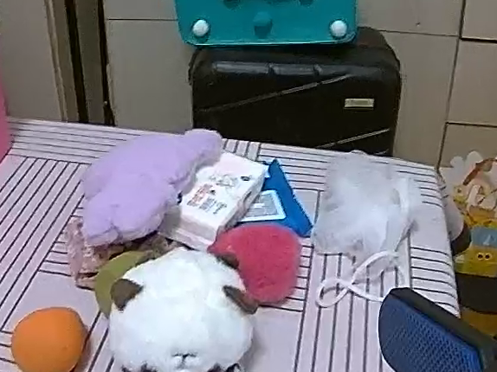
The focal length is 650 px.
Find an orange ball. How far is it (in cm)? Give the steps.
Position in the image: (48, 343)
Endpoints: (10, 346), (89, 346)
Apparent span = 89 - 10 = 79 px
Actual span ≈ 4.4 cm
Distance from the camera = focal length * actual span / apparent span = 650 * 4.4 / 79 = 36.2 cm
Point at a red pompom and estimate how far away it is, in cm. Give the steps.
Position in the image: (261, 259)
Endpoints: (240, 226), (292, 289)
Apparent span = sqrt((292 - 240)^2 + (289 - 226)^2) = 82 px
Actual span ≈ 5.3 cm
Distance from the camera = focal length * actual span / apparent span = 650 * 5.3 / 82 = 42.0 cm
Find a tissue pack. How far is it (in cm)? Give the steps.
Position in the image: (217, 195)
Endpoints: (193, 185), (240, 217)
Apparent span = sqrt((240 - 193)^2 + (217 - 185)^2) = 57 px
Actual span ≈ 3.9 cm
Distance from the camera = focal length * actual span / apparent span = 650 * 3.9 / 57 = 44.5 cm
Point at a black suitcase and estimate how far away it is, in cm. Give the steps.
Position in the image: (295, 89)
Endpoints: (188, 73), (401, 94)
Apparent span = sqrt((401 - 188)^2 + (94 - 73)^2) = 214 px
Actual span ≈ 35.2 cm
Distance from the camera = focal length * actual span / apparent span = 650 * 35.2 / 214 = 106.9 cm
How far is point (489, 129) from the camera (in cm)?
122.1
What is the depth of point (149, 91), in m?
1.332
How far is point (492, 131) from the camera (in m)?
1.222
